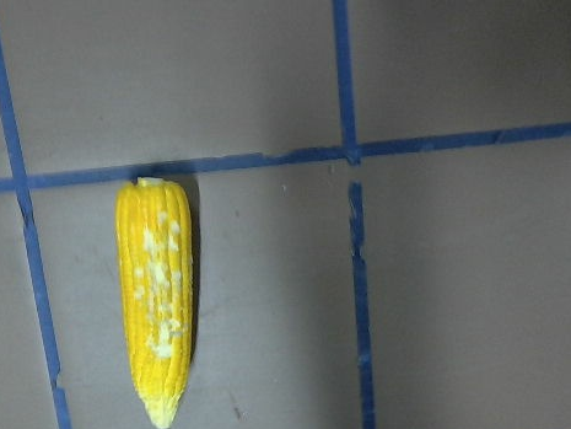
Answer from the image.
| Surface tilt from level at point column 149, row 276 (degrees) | 2° |
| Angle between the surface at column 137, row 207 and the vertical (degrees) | 71° |
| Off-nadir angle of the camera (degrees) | 10° |
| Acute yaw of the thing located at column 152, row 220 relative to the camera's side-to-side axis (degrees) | 89° |
